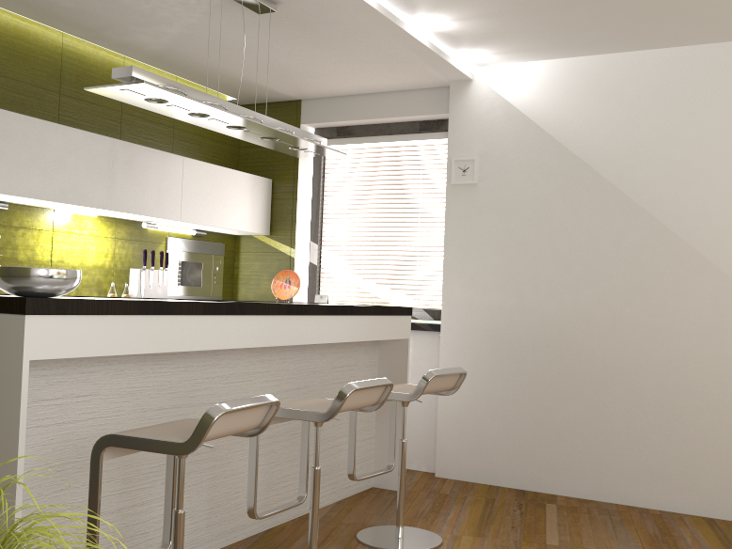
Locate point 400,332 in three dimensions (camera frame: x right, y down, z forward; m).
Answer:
(0.21, 0.35, 5.03)

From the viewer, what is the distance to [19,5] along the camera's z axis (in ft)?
14.5

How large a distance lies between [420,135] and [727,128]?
208cm

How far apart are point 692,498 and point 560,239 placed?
67.3 inches

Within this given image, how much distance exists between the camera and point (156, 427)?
2.62 m

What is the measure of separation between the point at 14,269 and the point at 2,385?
1.49 ft

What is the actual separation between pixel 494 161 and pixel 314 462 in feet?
9.30

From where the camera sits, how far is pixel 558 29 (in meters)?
4.79

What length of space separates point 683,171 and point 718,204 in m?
0.28

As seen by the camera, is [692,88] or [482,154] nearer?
[692,88]

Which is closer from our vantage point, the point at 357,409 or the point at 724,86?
the point at 357,409

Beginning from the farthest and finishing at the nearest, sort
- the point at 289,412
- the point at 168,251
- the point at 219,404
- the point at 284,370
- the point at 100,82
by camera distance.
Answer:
the point at 168,251, the point at 100,82, the point at 284,370, the point at 289,412, the point at 219,404

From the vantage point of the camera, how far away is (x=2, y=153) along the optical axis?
13.8 feet

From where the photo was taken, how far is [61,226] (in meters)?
4.99

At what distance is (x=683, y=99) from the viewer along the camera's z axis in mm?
4998

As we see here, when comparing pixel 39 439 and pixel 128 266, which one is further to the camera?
pixel 128 266

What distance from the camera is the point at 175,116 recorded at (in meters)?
3.85

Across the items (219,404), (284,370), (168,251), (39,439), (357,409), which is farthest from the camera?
(168,251)

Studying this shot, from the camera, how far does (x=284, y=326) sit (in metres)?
3.88

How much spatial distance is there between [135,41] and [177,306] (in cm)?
246

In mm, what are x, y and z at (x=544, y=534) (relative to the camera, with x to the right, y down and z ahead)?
(915, 1337, 4315)

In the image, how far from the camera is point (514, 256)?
5.42 metres

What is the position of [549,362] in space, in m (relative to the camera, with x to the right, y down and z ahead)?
(1.15, 0.55, 5.29)
